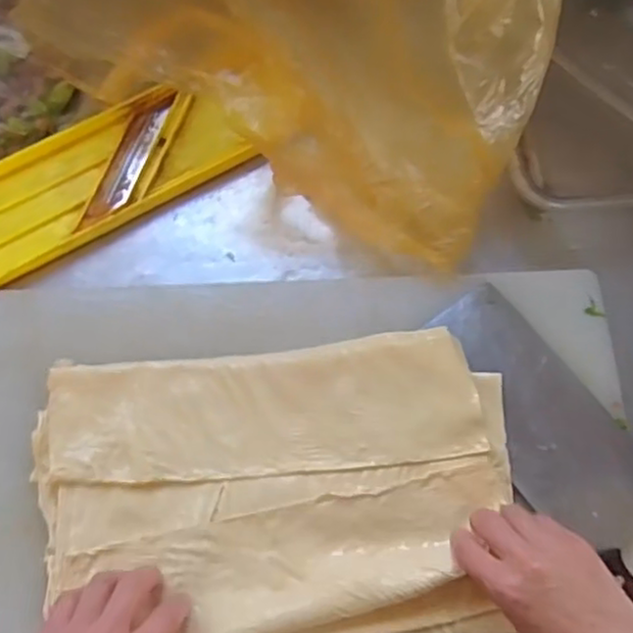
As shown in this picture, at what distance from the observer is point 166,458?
0.545 meters

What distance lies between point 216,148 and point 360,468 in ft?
1.032

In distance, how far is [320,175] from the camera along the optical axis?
2.053 feet

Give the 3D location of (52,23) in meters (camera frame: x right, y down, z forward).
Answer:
(-0.221, -0.246, 0.585)

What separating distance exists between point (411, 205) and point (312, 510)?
0.901 feet

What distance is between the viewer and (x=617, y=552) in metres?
0.542

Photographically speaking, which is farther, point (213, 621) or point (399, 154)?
point (399, 154)

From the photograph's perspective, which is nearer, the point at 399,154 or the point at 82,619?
the point at 82,619

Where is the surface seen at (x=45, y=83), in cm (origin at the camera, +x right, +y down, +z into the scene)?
(-24.9, -21.4, 64.2)

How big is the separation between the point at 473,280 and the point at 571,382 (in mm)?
119

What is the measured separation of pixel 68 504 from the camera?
1.739 ft

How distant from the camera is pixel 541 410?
585 millimetres

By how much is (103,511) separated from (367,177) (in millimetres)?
353

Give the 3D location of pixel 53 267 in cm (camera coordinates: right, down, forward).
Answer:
(-22.9, -4.4, 61.3)

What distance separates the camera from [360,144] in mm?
633

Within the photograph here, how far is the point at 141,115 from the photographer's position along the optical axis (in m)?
0.654

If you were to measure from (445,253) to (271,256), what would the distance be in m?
0.156

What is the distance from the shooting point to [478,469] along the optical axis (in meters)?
0.555

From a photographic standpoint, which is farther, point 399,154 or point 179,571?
point 399,154

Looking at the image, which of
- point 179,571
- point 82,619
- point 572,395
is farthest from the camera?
point 572,395

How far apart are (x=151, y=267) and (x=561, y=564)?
0.402 metres

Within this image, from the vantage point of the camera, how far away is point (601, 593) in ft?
1.495

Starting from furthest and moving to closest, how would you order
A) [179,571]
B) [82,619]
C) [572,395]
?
1. [572,395]
2. [179,571]
3. [82,619]
